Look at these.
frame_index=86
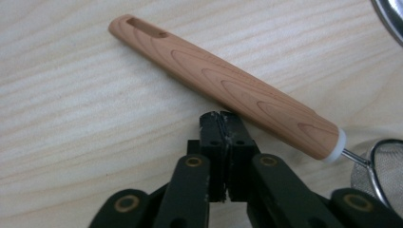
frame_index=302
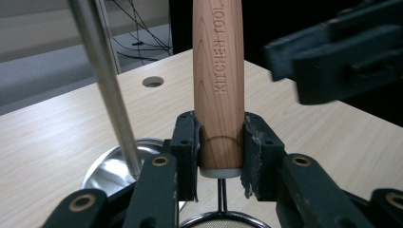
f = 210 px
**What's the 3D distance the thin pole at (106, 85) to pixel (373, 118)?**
47.4 cm

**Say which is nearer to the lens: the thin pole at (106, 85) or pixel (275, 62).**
Pixel (275, 62)

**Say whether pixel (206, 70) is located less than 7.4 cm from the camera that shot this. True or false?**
False

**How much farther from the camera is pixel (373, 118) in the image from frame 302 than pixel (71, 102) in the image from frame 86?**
28.1 cm

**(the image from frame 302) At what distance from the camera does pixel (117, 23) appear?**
168.4 cm

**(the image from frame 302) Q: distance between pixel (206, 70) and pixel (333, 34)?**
8.4 cm

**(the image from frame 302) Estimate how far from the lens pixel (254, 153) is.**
8.2 cm

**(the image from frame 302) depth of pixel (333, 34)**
11.9 cm

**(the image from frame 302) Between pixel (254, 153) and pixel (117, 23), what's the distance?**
191.2 cm

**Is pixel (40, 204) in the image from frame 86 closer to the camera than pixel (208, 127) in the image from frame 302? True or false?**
False

